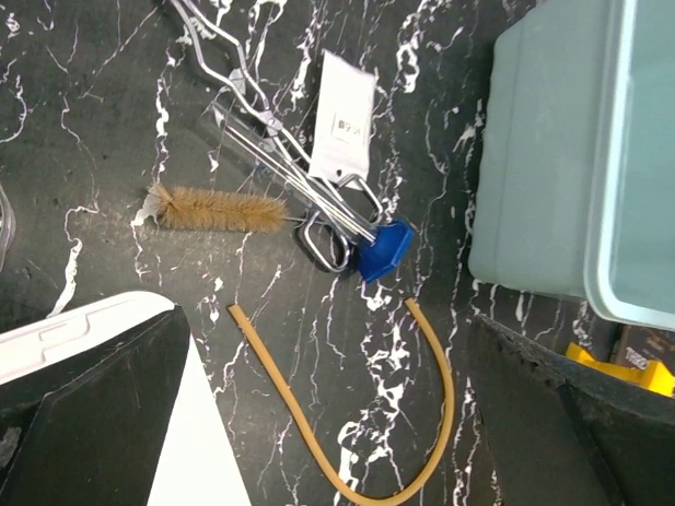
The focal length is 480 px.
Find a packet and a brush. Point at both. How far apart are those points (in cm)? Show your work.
Packet: at (345, 115), depth ≈ 36.7 cm
Brush: at (220, 208), depth ≈ 30.5 cm
Gap across the image ≈ 11.5 cm
Depth gap = 36.7 - 30.5 = 6.2 cm
Distance = √(gap across the image² + depth gap²) = √(11.5² + 6.2²) = 13.1 cm
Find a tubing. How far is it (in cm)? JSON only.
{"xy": [372, 504], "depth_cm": 39.2}
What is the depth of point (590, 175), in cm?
32.2
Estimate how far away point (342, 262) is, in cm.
37.1
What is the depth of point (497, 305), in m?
0.468
